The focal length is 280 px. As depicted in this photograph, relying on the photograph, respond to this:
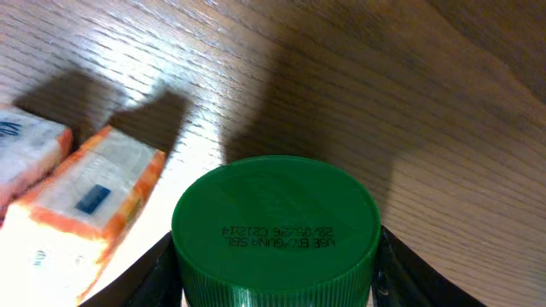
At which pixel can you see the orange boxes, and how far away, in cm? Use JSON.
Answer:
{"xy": [97, 192], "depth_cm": 8.3}

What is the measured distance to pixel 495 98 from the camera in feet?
0.36

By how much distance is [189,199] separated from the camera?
0.09 m

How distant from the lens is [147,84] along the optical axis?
0.10 m

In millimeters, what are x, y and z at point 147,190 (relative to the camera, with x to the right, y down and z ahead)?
(-44, 14, 99)

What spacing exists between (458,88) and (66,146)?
0.507 feet

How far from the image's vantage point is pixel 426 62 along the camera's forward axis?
103 mm

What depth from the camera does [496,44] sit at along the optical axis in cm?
10.0

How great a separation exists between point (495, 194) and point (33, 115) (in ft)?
0.68

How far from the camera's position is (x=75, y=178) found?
0.08 m

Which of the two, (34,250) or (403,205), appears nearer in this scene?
(34,250)

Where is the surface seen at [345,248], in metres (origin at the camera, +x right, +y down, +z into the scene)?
(0.020, 0.026, 0.073)

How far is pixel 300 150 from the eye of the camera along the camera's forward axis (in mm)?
119

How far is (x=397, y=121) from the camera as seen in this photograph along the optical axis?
0.374 feet

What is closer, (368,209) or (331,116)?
(368,209)

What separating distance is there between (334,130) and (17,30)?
119mm

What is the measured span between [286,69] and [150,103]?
54 mm

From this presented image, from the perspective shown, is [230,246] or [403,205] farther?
[403,205]
